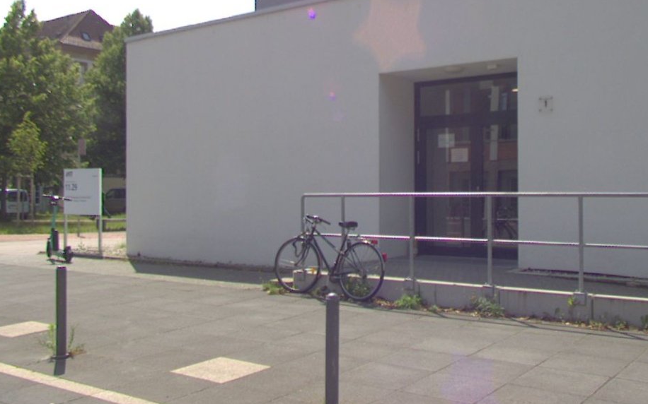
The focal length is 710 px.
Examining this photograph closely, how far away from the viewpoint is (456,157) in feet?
42.3

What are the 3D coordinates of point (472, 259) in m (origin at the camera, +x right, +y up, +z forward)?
(2.36, -0.88, 11.08)

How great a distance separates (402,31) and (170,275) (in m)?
5.41

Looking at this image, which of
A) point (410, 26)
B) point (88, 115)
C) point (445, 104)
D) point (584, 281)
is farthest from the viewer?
point (88, 115)

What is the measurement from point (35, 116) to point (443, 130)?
2538cm

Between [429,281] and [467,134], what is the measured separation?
5.33 m

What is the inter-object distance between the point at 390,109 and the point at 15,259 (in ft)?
29.8

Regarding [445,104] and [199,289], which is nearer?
[199,289]

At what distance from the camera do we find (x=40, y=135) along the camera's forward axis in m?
31.8

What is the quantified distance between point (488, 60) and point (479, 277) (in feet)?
9.88

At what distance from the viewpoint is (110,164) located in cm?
4944

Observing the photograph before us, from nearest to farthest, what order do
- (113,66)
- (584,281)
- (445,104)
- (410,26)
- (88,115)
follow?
(584,281) < (410,26) < (445,104) < (88,115) < (113,66)

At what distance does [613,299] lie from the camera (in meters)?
7.57

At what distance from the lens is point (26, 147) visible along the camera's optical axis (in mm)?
26869

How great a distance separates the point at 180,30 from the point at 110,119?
127 feet

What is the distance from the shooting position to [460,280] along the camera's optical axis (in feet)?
28.4

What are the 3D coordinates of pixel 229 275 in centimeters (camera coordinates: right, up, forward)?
(-156, -118, 1195)

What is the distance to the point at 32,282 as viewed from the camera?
1155cm

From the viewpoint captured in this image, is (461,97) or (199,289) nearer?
(199,289)

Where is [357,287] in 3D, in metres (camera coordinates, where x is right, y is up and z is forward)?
(0.42, -1.01, 8.63)

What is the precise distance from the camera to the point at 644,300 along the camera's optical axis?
7546mm

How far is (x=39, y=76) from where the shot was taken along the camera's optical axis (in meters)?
32.0

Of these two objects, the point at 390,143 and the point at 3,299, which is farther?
the point at 390,143
